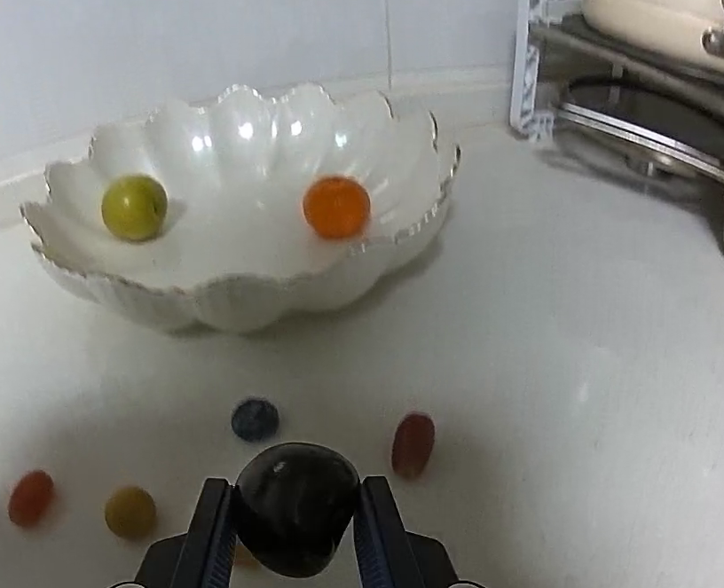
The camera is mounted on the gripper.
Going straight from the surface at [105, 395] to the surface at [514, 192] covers 35 centimetres.
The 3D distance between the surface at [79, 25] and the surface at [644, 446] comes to 49 centimetres.
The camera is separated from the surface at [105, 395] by 27 centimetres.
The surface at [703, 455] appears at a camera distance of 24 centimetres.
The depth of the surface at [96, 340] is 31 centimetres.
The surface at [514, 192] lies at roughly 44 centimetres from the camera.
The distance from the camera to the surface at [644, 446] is 24 centimetres.
